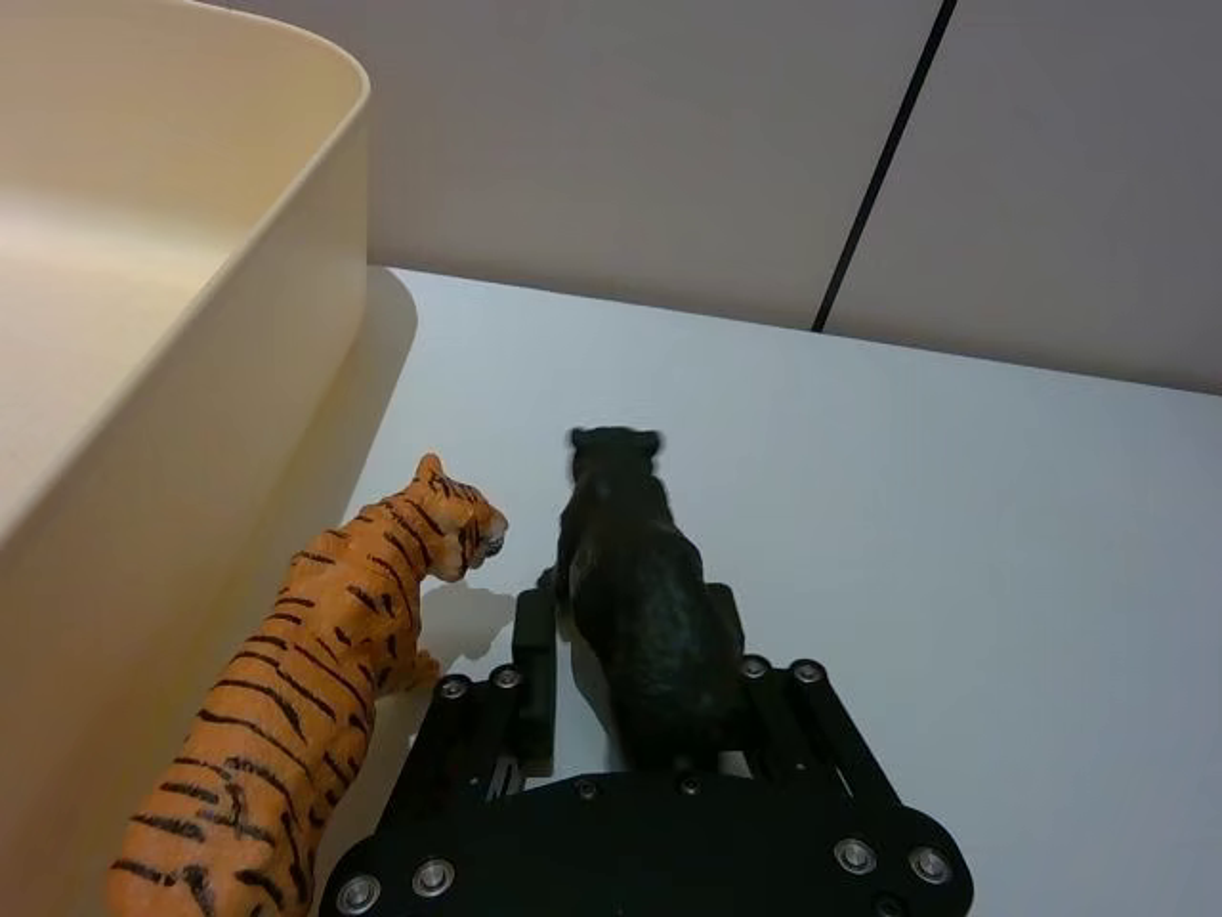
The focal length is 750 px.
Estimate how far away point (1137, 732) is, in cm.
19.2
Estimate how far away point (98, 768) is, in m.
0.126
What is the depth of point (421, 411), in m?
0.232
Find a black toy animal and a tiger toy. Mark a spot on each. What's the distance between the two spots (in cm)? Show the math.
Black toy animal: at (659, 631), depth: about 13.9 cm
Tiger toy: at (222, 841), depth: about 9.1 cm
Offset in the image plane: about 5.8 cm
Depth offset = 13.9 - 9.1 = 4.8 cm
Straight-line distance = sqrt(offset in the image plane^2 + depth offset^2) = sqrt(5.8^2 + 4.8^2) = 7.5 cm
